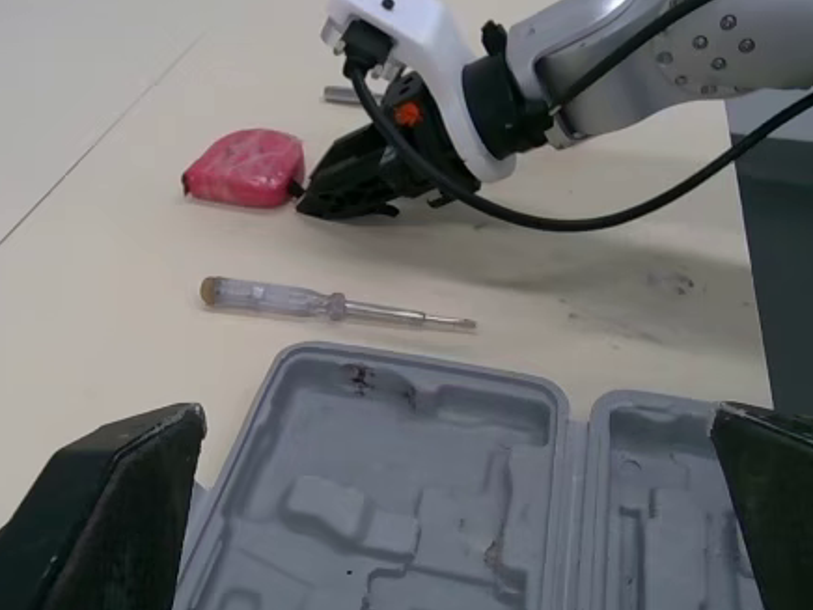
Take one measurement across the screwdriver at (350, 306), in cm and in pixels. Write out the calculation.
Actual span ≈ 12.8 cm
Opposite edges: (200, 290), (470, 319)
Span in the image = √((470 - 200)² + (319 - 290)²) = 272 px
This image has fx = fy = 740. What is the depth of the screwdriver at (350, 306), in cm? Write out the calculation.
Depth = focal length × actual span / span in the image = 740 × 12.8 / 272 = 34.8 cm
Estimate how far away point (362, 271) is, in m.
0.365
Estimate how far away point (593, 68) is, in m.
0.290
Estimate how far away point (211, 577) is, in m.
0.244
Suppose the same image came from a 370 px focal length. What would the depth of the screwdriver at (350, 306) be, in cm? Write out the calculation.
Depth = focal length × actual span / span in the image = 370 × 12.8 / 272 = 17.4 cm
